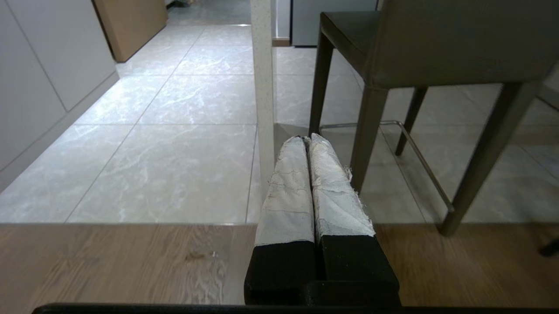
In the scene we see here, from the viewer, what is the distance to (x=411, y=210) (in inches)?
40.11

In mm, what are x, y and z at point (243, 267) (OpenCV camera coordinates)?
(-110, 319, 840)

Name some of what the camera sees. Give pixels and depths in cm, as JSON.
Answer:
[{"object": "grey stool", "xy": [436, 48], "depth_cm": 50.8}]

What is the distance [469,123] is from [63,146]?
199.4 cm

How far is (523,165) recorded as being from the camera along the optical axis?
1211mm

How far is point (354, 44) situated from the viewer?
0.628 metres

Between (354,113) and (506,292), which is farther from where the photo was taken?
(354,113)

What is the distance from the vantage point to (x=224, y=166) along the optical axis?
3.910 ft

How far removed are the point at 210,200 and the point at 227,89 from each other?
3.033 feet

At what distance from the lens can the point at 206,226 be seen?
95.7cm

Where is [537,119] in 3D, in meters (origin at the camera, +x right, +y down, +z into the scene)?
(1.369, -0.219, 1.493)

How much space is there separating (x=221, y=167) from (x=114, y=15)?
5.264 feet

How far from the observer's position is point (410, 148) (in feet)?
4.256

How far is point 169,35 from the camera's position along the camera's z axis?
260.0 centimetres

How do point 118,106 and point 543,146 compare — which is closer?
point 543,146

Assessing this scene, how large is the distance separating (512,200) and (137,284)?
132.0cm

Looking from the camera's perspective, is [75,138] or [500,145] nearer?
[500,145]

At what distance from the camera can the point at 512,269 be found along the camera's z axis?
2.778ft
